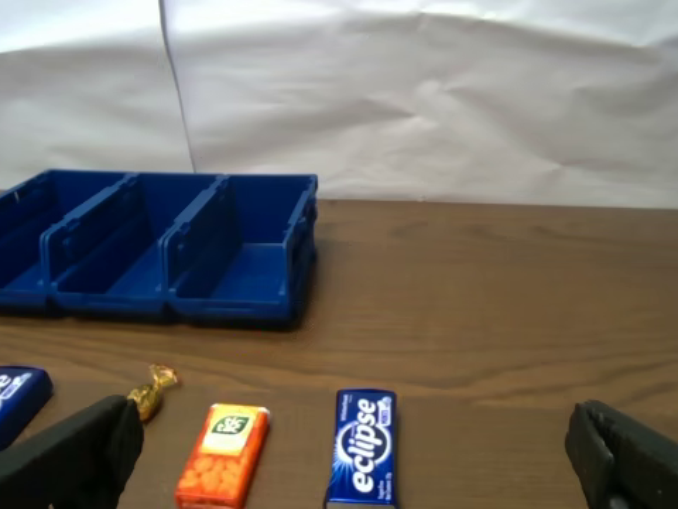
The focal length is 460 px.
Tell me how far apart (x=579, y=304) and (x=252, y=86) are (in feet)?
1.44

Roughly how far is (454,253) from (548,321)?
13.4 centimetres

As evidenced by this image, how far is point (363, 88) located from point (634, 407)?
16.85 inches

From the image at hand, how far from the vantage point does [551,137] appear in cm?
55.9

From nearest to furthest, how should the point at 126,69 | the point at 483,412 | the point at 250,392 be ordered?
the point at 483,412 < the point at 250,392 < the point at 126,69

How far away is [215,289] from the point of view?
17.44 inches

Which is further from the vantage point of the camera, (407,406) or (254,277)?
(254,277)

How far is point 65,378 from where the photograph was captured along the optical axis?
35.0 cm

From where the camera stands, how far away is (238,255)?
1.638 feet

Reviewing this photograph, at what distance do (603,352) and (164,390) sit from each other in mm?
335

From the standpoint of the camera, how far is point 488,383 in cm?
33.0

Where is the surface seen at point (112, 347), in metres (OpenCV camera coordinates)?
(-0.182, 0.075, 0.379)

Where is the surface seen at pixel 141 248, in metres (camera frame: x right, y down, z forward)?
(-0.211, -0.007, 0.506)

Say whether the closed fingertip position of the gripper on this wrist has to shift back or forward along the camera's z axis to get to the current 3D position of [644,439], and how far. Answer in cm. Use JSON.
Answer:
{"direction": "back", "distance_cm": 2.4}

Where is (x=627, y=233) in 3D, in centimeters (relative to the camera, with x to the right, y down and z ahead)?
(33.9, -2.4, 52.7)

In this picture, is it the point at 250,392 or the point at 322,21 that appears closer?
the point at 250,392

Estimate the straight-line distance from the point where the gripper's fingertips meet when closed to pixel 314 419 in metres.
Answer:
0.22

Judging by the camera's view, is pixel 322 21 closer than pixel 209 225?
No

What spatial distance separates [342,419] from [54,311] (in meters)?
0.28

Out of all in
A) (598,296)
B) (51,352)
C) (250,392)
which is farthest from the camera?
(598,296)

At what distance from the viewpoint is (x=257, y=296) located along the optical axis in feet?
1.42

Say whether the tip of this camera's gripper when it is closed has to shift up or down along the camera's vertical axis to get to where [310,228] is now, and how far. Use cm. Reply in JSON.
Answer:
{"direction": "up", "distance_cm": 5.6}

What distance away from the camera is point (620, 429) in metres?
0.08

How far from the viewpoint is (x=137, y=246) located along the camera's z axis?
496mm

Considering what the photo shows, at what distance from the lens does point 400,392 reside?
327mm

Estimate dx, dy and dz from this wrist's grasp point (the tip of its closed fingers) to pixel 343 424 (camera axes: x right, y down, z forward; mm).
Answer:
(-1, 70, 176)

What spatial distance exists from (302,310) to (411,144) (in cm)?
28.0
